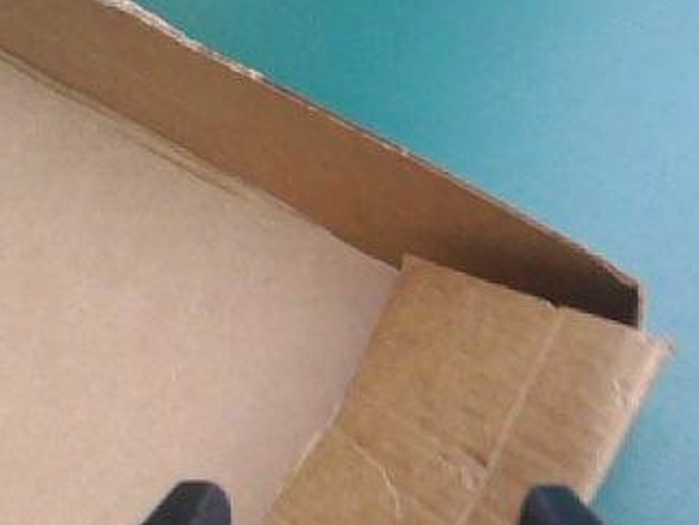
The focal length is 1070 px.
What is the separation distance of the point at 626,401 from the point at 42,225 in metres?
0.23

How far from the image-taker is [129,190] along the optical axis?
0.38 meters

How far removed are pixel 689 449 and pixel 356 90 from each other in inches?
6.47

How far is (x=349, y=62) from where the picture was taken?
384 mm

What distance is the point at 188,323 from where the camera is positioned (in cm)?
36.4

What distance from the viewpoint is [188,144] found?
1.211 feet

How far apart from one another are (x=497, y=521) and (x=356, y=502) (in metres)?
0.05

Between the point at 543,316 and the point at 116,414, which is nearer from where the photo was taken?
the point at 543,316

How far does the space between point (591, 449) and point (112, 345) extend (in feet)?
0.64

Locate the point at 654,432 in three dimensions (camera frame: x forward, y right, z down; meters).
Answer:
(0.333, 0.095, 0.053)

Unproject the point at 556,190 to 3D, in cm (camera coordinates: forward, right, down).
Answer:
(35.9, 6.9, -2.4)

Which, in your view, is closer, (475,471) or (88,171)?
(475,471)

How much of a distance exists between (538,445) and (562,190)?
0.14 meters

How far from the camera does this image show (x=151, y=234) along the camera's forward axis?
37.4 cm

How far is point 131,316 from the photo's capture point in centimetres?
36.9

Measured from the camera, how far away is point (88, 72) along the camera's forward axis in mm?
356

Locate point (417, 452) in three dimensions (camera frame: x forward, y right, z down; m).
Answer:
(0.264, 0.017, 0.047)

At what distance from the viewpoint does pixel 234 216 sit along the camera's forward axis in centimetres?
37.0

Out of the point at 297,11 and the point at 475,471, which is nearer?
the point at 475,471

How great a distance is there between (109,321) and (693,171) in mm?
202

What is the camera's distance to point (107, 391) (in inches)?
14.33
